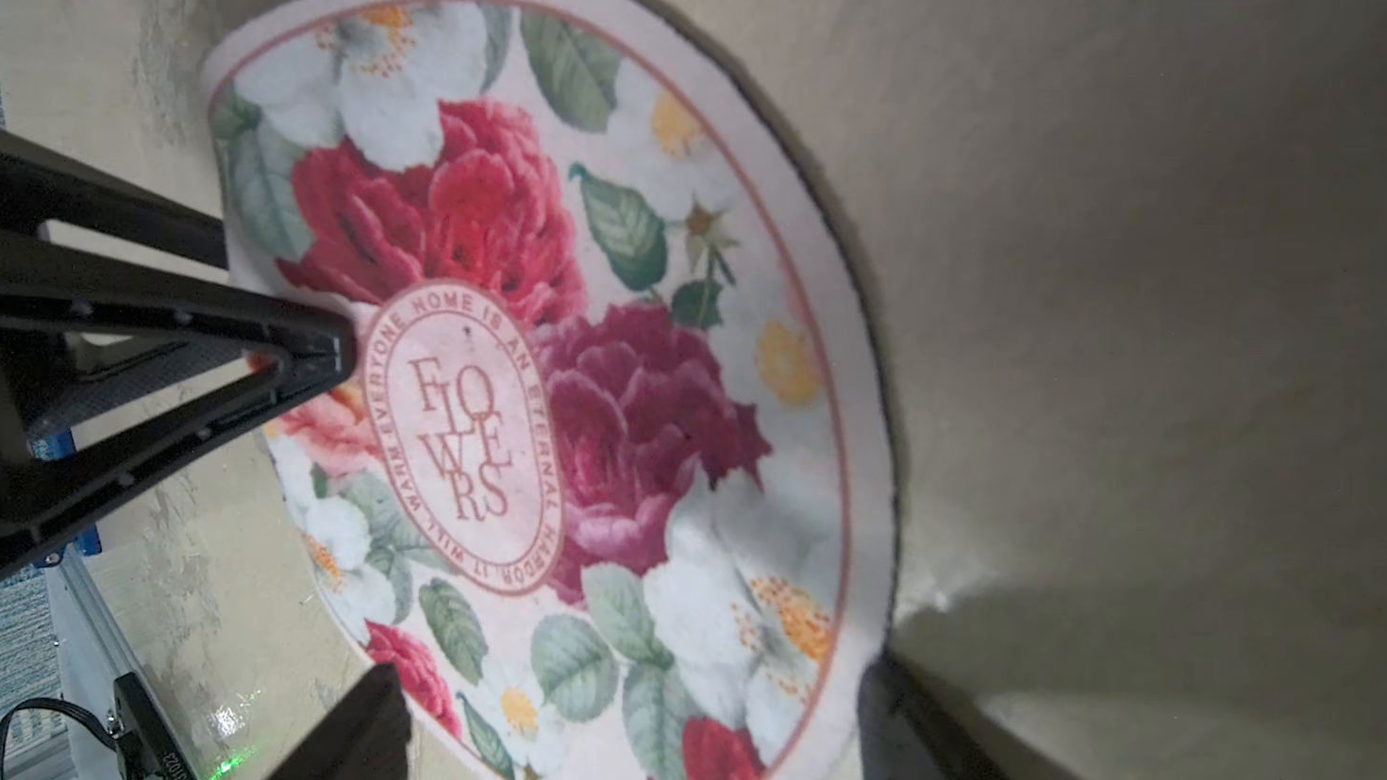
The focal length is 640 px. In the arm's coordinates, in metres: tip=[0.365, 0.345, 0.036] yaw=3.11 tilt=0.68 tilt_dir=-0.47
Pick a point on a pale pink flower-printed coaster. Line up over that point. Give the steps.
Pale pink flower-printed coaster: at (585, 483)
Where the gripper would land: (717, 628)
Offset right in the image ≈ -0.029 m
Offset up in the image ≈ 0.019 m
Image right, in the arm's axes = (cos(yaw), sin(yaw)) = (cos(3.11), sin(3.11)) = (-1.000, 0.032)
Image up, in the arm's axes = (-sin(yaw), cos(yaw)) = (-0.032, -1.000)
Move = offset right × image right + offset up × image up = -0.029 × (-1.000, 0.032) + 0.019 × (-0.032, -1.000) = (0.028, -0.020) m
New position = tip + move = (0.365, 0.345) + (0.028, -0.020) = (0.393, 0.325) m
Length of the move = √(0.028² + (-0.020)²) = 0.034 m
Lined up already (within 0.02 m)? 0.034 ≥ 0.02, so no
